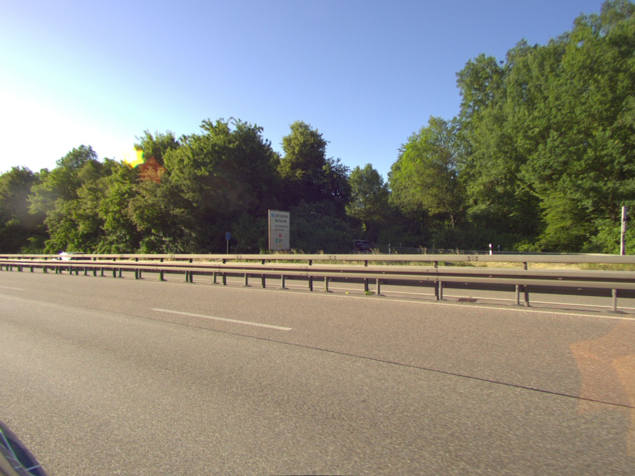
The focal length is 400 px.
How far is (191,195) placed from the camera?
1468 inches

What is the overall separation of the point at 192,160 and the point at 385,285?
3208 centimetres

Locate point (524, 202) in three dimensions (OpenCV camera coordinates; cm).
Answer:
(2319, -386, 4444)

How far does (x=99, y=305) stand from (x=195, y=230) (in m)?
29.3

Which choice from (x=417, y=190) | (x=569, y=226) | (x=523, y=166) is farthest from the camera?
(x=417, y=190)

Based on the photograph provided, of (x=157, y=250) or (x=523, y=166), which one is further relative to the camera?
(x=157, y=250)

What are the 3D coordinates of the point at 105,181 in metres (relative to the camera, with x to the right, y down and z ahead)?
(-29.84, -7.80, 55.51)

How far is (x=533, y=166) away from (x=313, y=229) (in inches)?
825

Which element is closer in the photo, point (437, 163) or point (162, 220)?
point (162, 220)

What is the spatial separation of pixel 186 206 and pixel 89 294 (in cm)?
3201

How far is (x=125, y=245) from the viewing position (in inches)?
1893

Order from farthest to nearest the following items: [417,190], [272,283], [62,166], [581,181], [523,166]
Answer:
[62,166] → [417,190] → [523,166] → [581,181] → [272,283]

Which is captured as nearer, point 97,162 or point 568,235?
point 568,235

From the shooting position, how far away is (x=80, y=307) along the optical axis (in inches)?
397

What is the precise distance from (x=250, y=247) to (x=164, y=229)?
12168 millimetres

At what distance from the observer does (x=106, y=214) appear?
47.2 m

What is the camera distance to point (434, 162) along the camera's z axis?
52486 millimetres

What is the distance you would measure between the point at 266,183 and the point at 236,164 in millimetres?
3658

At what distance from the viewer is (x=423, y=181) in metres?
49.4

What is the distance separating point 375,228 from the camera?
240ft

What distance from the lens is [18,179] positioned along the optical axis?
6945 cm

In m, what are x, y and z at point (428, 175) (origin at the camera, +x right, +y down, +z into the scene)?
(13.58, -7.48, 48.67)

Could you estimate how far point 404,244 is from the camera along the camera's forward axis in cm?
5439
